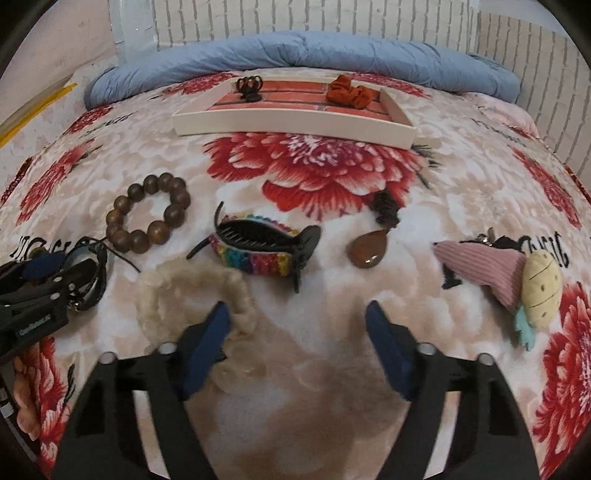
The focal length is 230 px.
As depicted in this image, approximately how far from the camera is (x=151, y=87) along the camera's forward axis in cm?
59.5

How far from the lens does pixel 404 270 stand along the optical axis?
0.145 metres

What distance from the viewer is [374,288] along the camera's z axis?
0.136 meters

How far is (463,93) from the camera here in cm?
58.9

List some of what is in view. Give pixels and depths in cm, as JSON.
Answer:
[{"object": "cream scrunchie", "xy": [196, 295], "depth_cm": 13.0}]

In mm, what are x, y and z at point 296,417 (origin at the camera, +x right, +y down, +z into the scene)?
(0, 84, 86)

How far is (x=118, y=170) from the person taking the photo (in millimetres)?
225

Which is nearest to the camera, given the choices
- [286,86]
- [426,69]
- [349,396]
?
[349,396]

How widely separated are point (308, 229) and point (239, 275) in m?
0.049

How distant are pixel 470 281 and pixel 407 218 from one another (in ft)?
0.254

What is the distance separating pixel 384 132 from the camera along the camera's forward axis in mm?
240

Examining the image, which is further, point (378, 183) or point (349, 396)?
point (378, 183)

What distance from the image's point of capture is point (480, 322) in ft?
0.371

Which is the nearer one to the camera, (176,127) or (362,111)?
(176,127)

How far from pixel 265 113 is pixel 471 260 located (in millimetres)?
261

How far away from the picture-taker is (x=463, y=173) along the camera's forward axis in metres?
0.232

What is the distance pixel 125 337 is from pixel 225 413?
0.272 feet

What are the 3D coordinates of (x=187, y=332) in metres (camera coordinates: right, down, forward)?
(-0.044, 0.037, 0.080)
